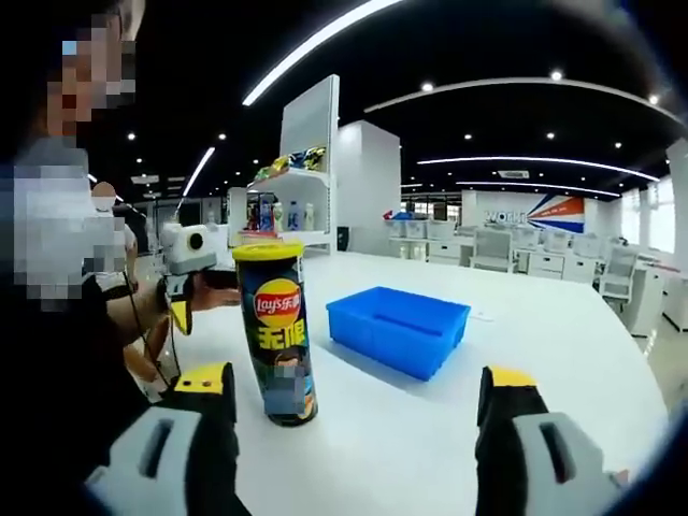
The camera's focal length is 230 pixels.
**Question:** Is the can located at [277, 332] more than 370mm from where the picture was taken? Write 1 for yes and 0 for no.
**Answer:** 0

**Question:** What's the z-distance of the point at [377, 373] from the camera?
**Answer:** 321mm

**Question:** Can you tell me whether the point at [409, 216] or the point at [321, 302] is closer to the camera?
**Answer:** the point at [321, 302]

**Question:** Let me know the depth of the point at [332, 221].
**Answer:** 1449mm

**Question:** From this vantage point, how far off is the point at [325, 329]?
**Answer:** 471mm

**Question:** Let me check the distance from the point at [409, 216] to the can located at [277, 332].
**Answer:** 2859mm

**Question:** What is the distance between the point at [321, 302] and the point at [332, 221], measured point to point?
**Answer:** 896mm

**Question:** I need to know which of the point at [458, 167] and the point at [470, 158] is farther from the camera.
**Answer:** the point at [458, 167]

